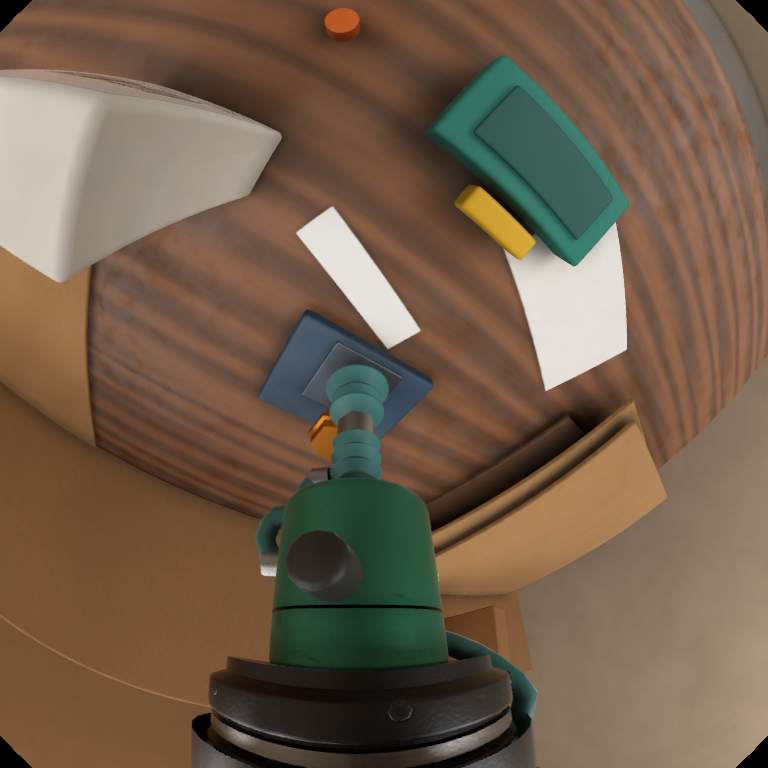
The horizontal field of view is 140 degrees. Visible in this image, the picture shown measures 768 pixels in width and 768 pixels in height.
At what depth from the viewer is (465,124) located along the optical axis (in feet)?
0.462

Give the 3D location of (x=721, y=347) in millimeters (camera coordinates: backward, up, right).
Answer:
(-299, 60, 559)

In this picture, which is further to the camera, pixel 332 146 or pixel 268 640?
pixel 268 640

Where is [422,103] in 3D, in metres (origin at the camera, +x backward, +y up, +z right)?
(-0.155, 0.194, 0.027)

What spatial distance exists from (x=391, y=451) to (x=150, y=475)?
1.303 ft

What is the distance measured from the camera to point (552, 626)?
42.20 inches

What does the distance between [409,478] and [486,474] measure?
0.107 meters

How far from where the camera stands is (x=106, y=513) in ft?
1.009

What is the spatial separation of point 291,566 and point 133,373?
0.365 meters

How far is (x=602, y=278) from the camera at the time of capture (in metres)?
0.239

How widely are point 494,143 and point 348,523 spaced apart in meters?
0.210

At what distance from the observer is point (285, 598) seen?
0.051m

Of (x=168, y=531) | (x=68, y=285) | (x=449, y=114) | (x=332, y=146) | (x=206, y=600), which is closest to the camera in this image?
(x=449, y=114)

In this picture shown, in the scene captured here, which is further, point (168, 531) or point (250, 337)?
point (168, 531)

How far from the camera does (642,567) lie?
2.882 ft

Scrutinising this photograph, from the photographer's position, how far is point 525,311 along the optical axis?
0.861 feet

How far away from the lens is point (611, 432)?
0.305m

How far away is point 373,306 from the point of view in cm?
25.4

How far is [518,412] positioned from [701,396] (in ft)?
1.417

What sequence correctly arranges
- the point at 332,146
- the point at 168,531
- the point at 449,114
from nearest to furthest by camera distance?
the point at 449,114, the point at 332,146, the point at 168,531

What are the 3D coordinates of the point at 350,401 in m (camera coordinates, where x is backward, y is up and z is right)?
(-0.108, -0.006, -0.012)

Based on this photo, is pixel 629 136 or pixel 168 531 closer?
pixel 629 136

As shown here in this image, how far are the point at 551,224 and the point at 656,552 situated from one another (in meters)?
1.524
